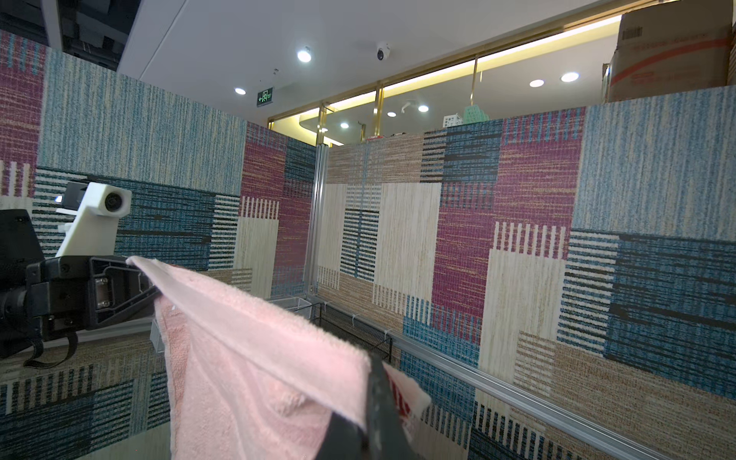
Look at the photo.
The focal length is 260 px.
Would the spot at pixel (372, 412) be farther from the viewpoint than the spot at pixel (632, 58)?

no

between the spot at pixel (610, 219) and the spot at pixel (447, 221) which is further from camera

the spot at pixel (447, 221)

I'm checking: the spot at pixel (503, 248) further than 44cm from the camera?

yes

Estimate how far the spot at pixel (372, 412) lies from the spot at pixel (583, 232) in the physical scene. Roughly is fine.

approximately 59cm

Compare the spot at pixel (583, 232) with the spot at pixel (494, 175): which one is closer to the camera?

the spot at pixel (583, 232)

